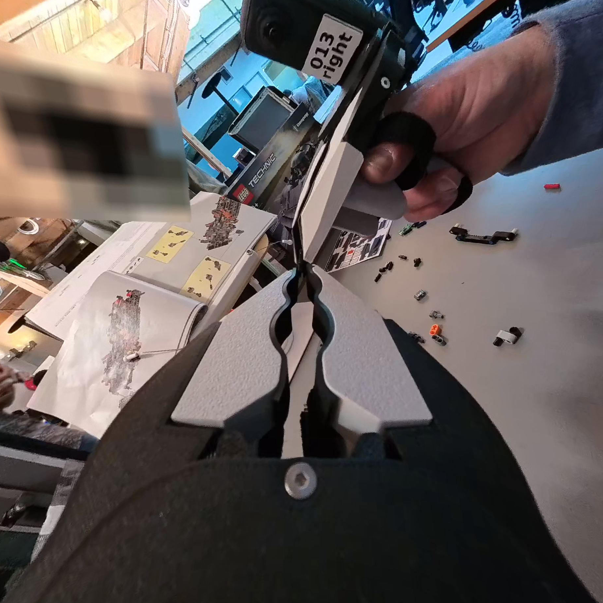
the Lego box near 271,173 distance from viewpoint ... 25.6 in
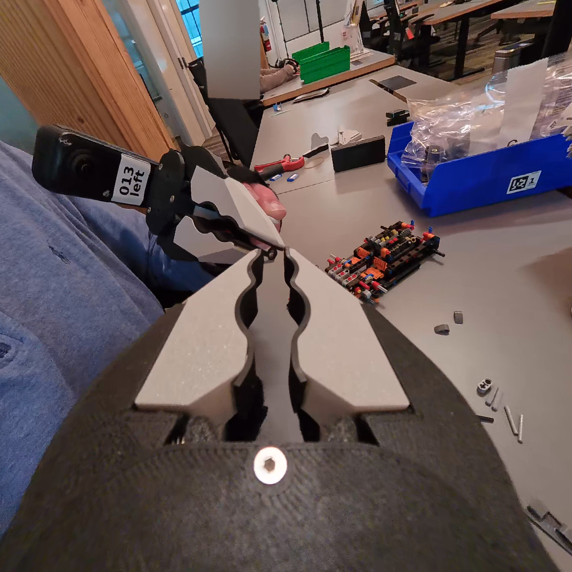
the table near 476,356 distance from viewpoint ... 12.3 in
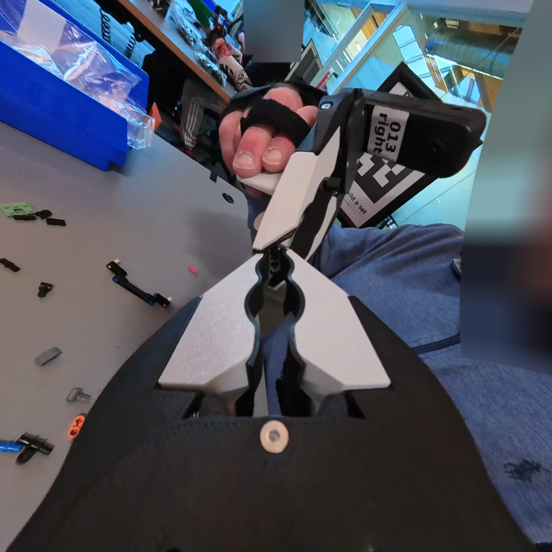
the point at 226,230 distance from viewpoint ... 20.2 in
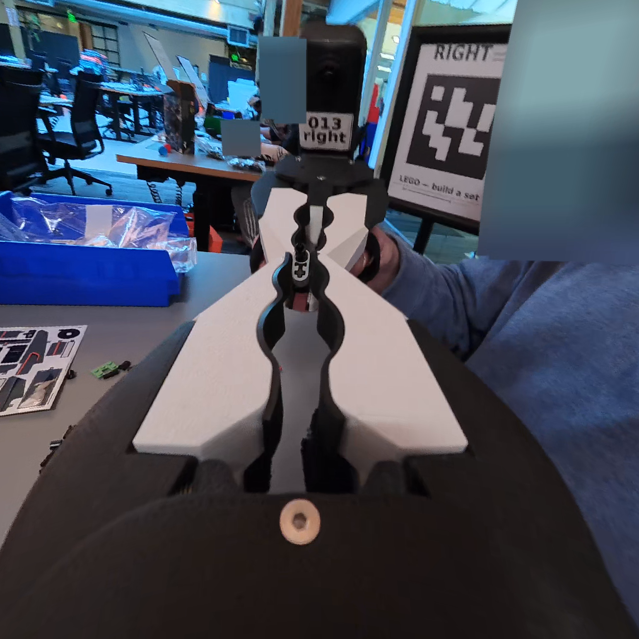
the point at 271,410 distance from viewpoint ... 2.8 in
